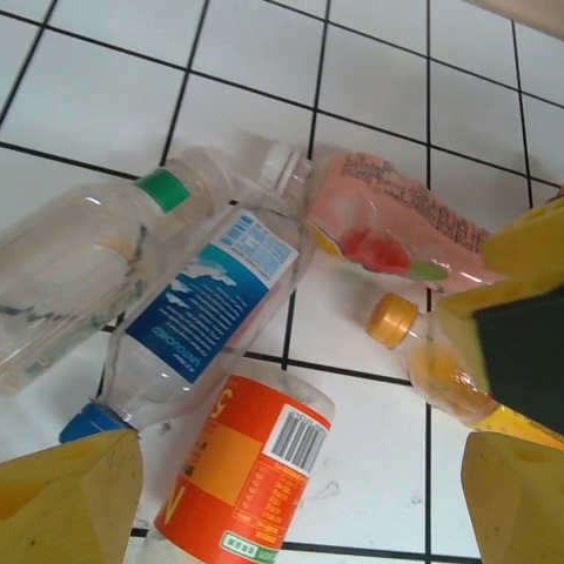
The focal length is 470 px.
Q1. In a mirrored copy of this image, which would be further left, the green cap @ 168,190 or the bottle @ 11,306? Return JSON.
A1. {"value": "the green cap"}

Q2. Putting the gold cap @ 393,317 into the spot the green cap @ 168,190 currently occupies means moving it which way in the image, right or left? Return JSON.
A2. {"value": "left"}

Q3. Horizontally speaking, is the gold cap @ 393,317 between the bottle @ 11,306 and the left edge of the image? Return JSON.
A3. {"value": "no"}

